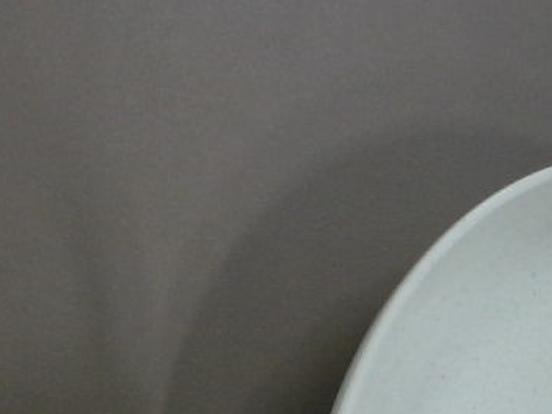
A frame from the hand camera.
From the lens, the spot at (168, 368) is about 0.17 metres away.
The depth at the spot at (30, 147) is 0.17 metres.
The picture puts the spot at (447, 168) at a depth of 0.21 metres.
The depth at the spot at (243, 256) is 0.18 metres.
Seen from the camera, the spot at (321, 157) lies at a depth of 0.20 metres.
